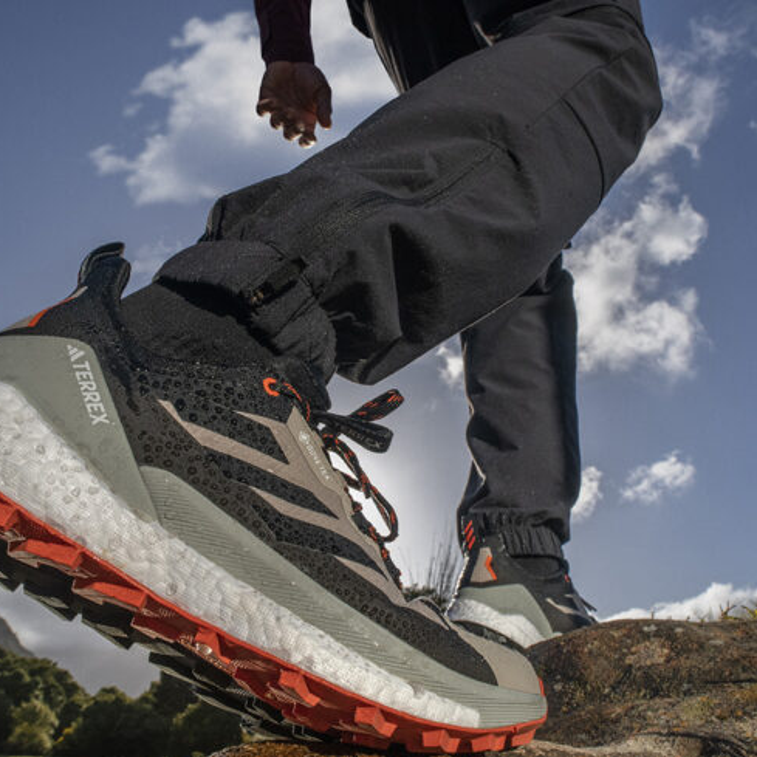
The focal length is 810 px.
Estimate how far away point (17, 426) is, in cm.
31.4
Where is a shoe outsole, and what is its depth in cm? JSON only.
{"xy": [144, 610], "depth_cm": 31.5}
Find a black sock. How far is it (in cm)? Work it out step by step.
Pixel: (191, 325)
Edges: (121, 304), (273, 353)
Span in pixels = √((273 - 121)² + (353 - 304)²) = 160 px
Real span ≈ 6.9 cm
Distance from the camera = focal length · real span / span in pixels = 810 · 6.9 / 160 = 34.9 cm
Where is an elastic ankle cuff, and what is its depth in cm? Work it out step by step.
Pixel: (260, 296)
Edges: (191, 246), (333, 347)
Span in pixels = √((333 - 191)² + (347 - 246)²) = 174 px
Real span ≈ 7.5 cm
Distance from the camera = focal length · real span / span in pixels = 810 · 7.5 / 174 = 34.9 cm
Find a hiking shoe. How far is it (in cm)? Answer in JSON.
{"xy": [200, 519], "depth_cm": 33.5}
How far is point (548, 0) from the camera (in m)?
0.475
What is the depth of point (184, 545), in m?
0.325
